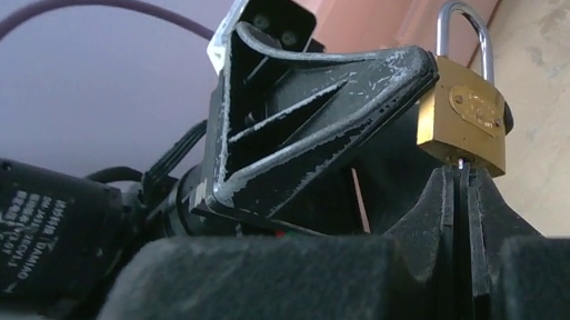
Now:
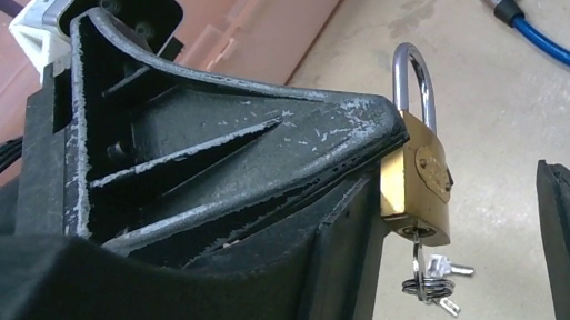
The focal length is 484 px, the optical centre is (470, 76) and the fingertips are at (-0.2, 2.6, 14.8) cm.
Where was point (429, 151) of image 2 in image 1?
[468, 89]
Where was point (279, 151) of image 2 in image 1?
[346, 103]
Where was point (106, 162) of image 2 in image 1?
[242, 126]
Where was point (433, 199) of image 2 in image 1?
[472, 130]
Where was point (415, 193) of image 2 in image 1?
[446, 124]
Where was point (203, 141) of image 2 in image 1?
[296, 102]
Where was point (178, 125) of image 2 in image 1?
[290, 96]
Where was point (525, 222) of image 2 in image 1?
out of view
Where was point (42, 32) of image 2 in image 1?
[221, 48]
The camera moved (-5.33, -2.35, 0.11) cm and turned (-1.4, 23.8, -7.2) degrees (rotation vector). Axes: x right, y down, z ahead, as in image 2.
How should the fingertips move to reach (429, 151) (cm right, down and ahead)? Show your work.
Match in image 1: (468, 89)
Lens distortion: small
Without the rotation = (468, 89) rotated by (1.4, -23.8, 7.2) degrees = (254, 64)
Parallax in x = 254 - 429 = -175 px
Pixels from centre = 254 - 470 = -216 px
Depth = (focal length * move right - pixels from centre * move ahead) / parallax = (484 * (-5.33) - (-216) * 0.11) / (-175) = (-2579.72 - (-23.76)) / (-175) = -2555.96 / (-175) = 14.6 cm
Right of the camera = (x - centre x) * depth / focal length = (429 - 470) * 14.6 / 484 = -1.2 cm
Down from the camera = (y - centre y) * depth / focal length = (151 - 76) * 14.6 / 484 = 2.3 cm
From the fingertips = (right, down, depth) - fingertips = (-1.2, 2.3, 14.6) - (-0.2, 2.6, 14.8) = (-1.0, -0.3, -0.2) cm
Between the fingers? yes
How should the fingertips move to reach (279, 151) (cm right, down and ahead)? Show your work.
Match in image 1: (346, 103)
Lens distortion: small
Without the rotation = (346, 103) rotated by (1.4, -23.8, 7.2) degrees = (88, 62)
Parallax in x = 88 - 279 = -191 px
Pixels from centre = 88 - 470 = -382 px
Depth = (focal length * move right - pixels from centre * move ahead) / parallax = (484 * (-5.33) - (-382) * 0.11) / (-191) = (-2579.72 - (-42.02)) / (-191) = -2537.7 / (-191) = 13.3 cm
Right of the camera = (x - centre x) * depth / focal length = (279 - 470) * 13.3 / 484 = -5.2 cm
Down from the camera = (y - centre y) * depth / focal length = (151 - 76) * 13.3 / 484 = 2.1 cm
From the fingertips = (right, down, depth) - fingertips = (-5.2, 2.1, 13.3) - (-0.2, 2.6, 14.8) = (-5.0, -0.5, -1.5) cm
Between the fingers? no
